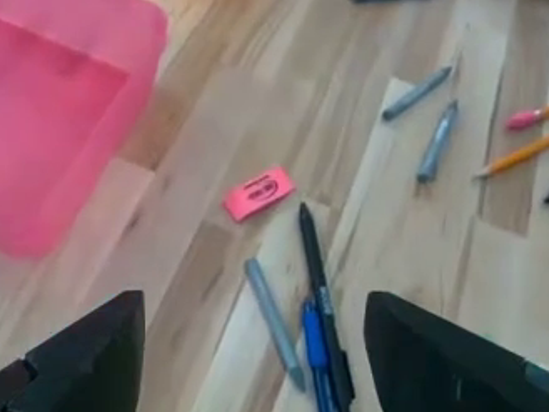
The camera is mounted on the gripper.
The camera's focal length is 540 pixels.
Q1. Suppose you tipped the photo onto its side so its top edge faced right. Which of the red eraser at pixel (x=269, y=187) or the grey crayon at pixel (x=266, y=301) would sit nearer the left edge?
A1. the grey crayon

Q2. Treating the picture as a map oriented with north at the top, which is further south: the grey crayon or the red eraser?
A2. the grey crayon

